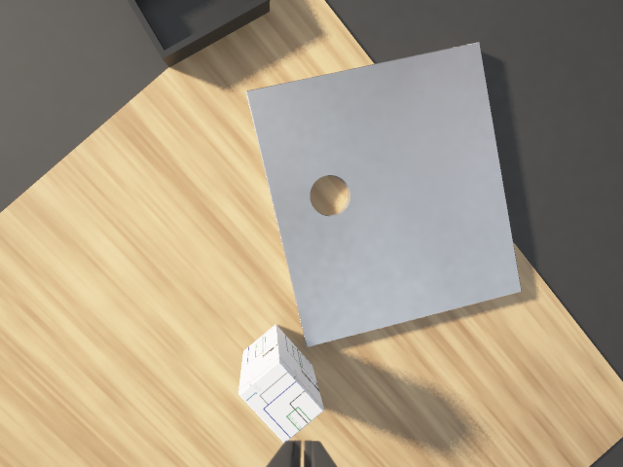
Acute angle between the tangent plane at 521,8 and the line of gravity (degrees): 90
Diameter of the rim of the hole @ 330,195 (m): 0.025
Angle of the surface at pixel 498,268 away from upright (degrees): 90
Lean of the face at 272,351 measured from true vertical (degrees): 0
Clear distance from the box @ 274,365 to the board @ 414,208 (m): 0.006
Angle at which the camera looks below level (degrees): 81
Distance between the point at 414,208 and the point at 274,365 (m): 0.127
